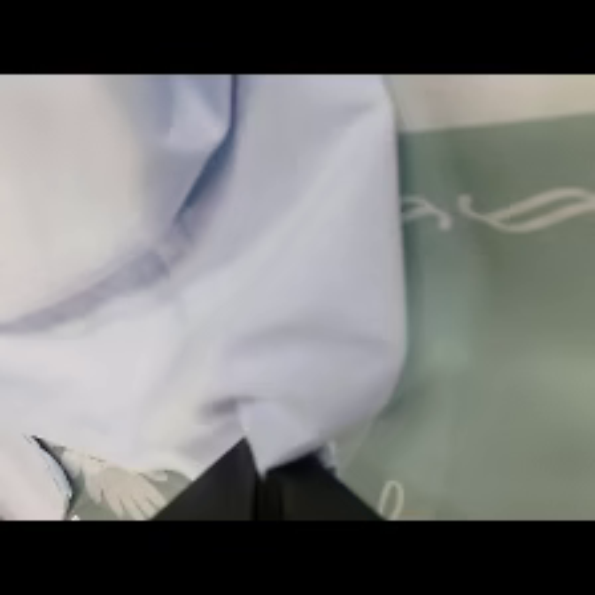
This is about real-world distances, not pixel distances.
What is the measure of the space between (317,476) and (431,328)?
0.056 meters

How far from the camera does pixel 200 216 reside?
196 millimetres

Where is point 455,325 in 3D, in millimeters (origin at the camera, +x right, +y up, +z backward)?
(55, 2, -170)

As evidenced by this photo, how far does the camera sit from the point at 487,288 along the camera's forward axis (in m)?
0.159

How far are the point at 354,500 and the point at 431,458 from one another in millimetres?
67

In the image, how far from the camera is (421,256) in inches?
6.54

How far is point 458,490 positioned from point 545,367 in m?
0.059

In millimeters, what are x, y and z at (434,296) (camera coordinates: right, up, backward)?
(49, 10, -170)

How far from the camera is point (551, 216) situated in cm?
14.1

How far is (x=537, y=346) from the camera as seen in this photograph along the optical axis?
0.158 meters

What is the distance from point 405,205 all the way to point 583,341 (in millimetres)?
55

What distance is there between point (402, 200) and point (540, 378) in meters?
0.060

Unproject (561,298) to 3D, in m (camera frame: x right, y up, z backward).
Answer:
(0.073, 0.008, -0.148)

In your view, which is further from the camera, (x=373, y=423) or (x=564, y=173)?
(x=373, y=423)

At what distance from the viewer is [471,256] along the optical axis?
15.8 cm

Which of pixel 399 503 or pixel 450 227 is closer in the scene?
pixel 450 227

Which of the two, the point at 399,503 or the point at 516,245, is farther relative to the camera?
the point at 399,503

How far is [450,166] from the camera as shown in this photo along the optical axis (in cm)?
14.9

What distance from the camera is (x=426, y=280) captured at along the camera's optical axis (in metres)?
0.169

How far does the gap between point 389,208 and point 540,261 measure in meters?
0.039

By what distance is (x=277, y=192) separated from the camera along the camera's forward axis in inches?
6.92
